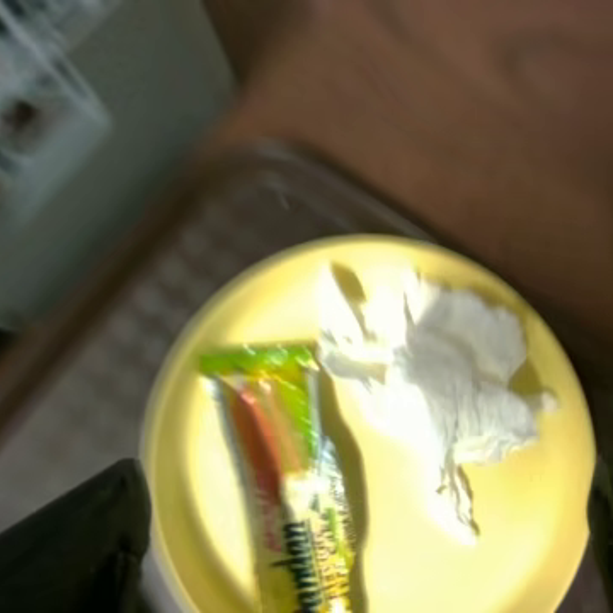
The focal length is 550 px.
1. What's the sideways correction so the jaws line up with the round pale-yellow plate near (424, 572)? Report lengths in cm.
Right by 2.8 cm.
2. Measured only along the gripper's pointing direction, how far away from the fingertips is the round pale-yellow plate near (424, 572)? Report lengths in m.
About 0.093 m.
